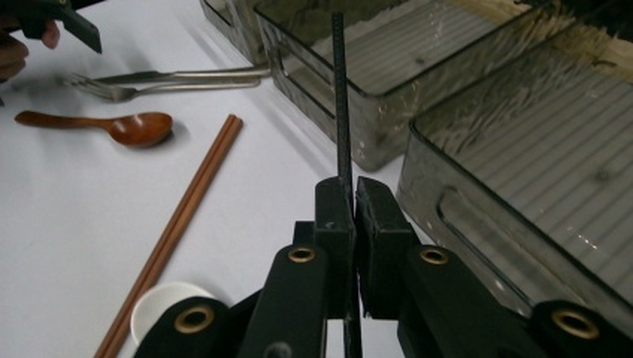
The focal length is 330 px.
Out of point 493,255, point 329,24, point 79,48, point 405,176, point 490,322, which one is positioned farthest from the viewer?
point 79,48

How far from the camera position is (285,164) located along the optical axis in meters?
0.262

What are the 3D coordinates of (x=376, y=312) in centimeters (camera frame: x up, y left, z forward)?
(-3.2, -1.5, 7.8)

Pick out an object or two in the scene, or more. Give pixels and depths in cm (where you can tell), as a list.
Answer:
- white soup spoon (153, 303): 18.7 cm
- brown chopsticks (182, 217): 23.8 cm
- thin black chopstick (341, 112)

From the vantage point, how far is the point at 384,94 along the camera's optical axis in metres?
0.189

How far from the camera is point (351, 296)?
8.1cm

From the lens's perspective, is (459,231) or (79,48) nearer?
(459,231)

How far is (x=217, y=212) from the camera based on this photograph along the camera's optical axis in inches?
9.57

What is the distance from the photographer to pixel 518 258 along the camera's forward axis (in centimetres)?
14.9

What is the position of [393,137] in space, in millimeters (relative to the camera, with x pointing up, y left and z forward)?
(30, -55, 229)

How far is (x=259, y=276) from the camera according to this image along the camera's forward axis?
0.212m

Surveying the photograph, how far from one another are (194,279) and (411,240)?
0.600 ft

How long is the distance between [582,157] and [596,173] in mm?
15

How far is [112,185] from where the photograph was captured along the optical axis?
0.883 ft

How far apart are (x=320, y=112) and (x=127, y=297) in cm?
18.6

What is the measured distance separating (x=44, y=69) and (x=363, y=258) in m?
0.476

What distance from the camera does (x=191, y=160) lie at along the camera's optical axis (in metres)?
0.276

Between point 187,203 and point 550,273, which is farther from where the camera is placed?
point 187,203
